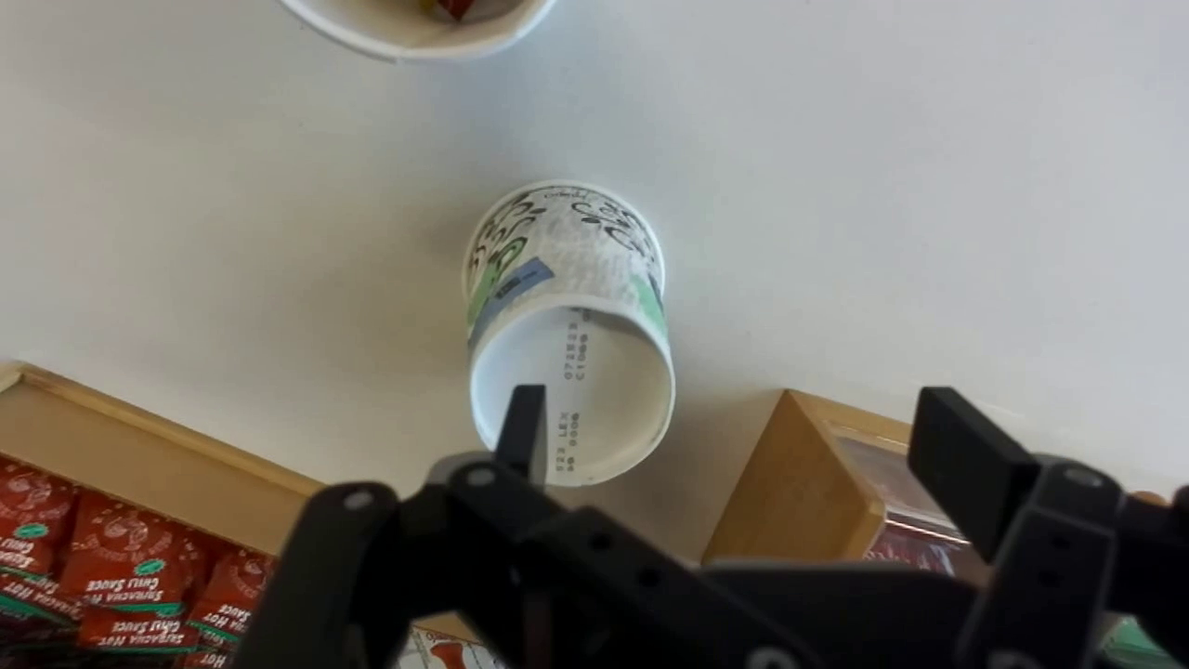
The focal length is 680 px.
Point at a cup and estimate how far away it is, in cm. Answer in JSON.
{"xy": [563, 263], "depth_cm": 21.3}
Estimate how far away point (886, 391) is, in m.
0.333
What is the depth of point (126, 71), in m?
0.261
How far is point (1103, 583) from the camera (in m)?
0.084
